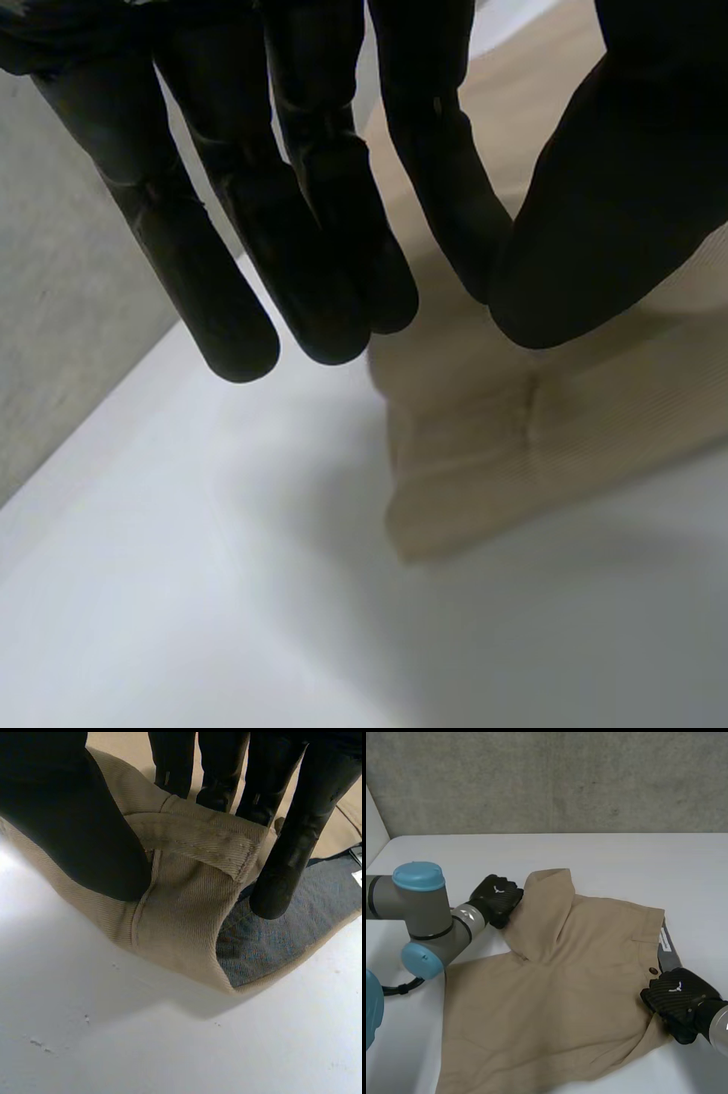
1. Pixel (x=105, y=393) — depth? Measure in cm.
49.6 centimetres.
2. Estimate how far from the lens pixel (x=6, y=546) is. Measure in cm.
39.3 centimetres.
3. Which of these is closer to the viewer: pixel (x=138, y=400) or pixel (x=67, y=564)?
Pixel (x=67, y=564).
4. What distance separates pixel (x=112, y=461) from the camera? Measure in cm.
39.1 centimetres.
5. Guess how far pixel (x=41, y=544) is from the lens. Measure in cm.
36.5 centimetres.
